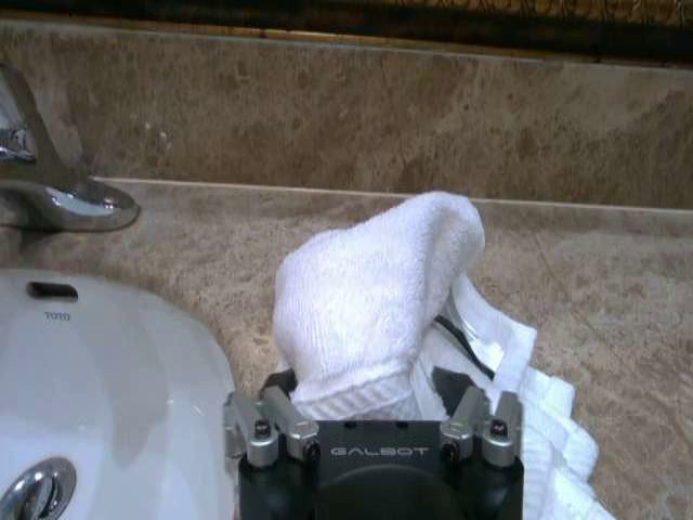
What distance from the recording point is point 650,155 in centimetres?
33.2

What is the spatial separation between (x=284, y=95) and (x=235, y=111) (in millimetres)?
47

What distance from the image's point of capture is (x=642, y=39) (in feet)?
0.990

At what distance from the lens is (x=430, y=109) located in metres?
0.316

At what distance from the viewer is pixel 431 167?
33.8 centimetres

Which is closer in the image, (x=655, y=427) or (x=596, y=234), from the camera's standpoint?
(x=655, y=427)

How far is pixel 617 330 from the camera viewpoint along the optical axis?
0.250m

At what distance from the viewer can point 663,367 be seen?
229mm

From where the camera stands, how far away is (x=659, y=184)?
13.55 inches

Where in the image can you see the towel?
(374,290)

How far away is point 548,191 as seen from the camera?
0.347m

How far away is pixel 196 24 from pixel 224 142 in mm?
76

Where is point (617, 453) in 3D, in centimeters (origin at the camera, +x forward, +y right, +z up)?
(18.9, 14.4, -7.8)

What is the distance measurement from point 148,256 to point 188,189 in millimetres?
83

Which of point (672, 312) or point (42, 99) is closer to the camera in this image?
point (672, 312)

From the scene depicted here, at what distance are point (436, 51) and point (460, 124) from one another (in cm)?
5.4

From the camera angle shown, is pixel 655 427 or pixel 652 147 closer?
pixel 655 427

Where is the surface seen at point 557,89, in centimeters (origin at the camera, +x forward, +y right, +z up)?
(30.9, 18.1, 11.6)
